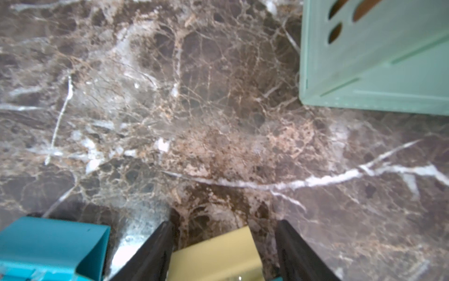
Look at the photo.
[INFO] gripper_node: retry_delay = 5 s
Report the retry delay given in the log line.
The retry delay is 5 s.
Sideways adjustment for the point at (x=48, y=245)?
Approximately 3.6 in to the left.
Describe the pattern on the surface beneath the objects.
Brown marbling with whitish veins
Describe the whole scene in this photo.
A brown marbled surface with pale veins fills most of the view. A pale green plastic object with holes in it sits at the upper right, and a glossy teal object is at the lower left. At the bottom edge, two dark gripper fingers are on either side of a yellowish object.
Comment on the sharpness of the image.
Slightly soft and blurry
